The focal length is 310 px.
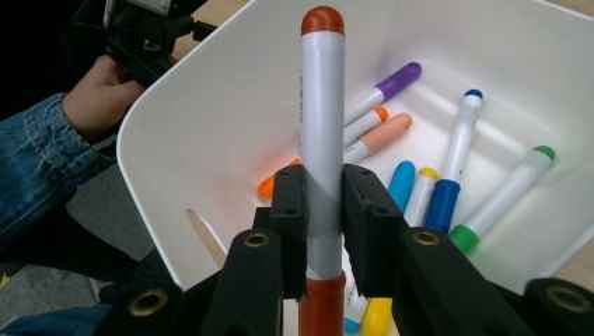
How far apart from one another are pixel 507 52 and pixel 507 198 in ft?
0.35

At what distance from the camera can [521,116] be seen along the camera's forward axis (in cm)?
23.9

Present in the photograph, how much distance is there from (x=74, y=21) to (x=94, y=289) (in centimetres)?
96.3

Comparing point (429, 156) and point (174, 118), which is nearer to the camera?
point (174, 118)

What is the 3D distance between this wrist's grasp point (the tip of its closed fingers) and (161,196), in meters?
0.10

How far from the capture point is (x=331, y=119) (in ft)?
0.30

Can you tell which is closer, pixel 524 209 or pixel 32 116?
pixel 524 209

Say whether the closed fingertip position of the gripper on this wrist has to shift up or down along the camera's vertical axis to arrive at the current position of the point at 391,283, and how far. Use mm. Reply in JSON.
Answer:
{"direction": "down", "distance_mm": 22}

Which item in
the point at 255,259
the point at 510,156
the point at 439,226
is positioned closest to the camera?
the point at 255,259

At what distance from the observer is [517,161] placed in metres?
0.23

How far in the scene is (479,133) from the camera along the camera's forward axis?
24.8cm

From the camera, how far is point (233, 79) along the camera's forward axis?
19.7cm

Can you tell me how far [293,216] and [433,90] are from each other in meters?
0.25

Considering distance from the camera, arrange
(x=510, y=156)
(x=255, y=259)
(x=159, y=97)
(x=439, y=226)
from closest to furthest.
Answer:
(x=255, y=259)
(x=159, y=97)
(x=439, y=226)
(x=510, y=156)

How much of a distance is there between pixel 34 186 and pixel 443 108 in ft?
1.34

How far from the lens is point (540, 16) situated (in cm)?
19.3

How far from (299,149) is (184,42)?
26.2cm

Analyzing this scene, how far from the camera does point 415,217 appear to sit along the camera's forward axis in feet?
0.73

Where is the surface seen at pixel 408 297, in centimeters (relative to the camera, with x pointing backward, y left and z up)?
(-6.7, -2.5, -2.9)

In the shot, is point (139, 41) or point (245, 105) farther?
point (139, 41)

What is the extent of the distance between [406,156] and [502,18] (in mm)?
117

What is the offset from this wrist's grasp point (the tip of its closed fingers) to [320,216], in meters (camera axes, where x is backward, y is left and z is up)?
(0.019, 0.002, -0.008)

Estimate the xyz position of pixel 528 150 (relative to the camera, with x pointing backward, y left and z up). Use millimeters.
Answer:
(-233, -179, 13)

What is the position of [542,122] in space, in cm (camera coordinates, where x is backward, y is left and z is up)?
(-23.0, -18.8, 3.4)

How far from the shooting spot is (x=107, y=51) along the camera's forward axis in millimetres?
294

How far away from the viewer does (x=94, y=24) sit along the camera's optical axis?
0.28 meters

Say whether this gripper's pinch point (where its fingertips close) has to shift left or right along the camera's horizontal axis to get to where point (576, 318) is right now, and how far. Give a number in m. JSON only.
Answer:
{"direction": "right", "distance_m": 0.037}
